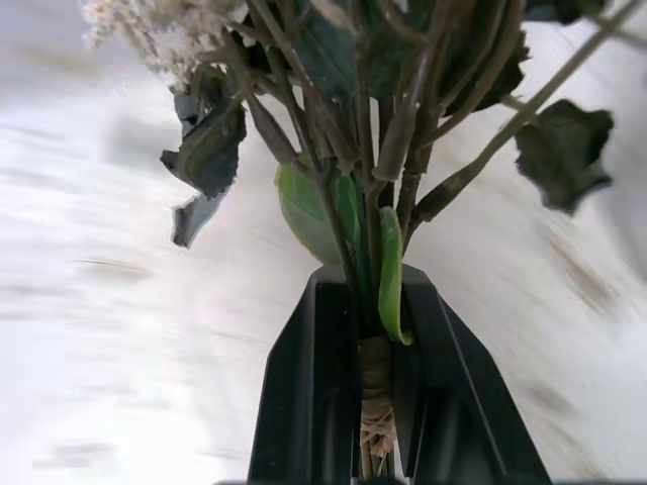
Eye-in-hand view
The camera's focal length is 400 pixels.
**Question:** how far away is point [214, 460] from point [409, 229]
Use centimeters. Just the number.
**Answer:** 13.2

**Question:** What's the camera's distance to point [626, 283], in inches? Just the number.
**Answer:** 6.8

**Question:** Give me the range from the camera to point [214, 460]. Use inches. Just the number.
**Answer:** 6.2

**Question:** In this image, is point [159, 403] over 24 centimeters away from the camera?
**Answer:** no

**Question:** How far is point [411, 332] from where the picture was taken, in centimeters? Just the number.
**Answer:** 7.0

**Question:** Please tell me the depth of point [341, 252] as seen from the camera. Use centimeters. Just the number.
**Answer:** 8.0

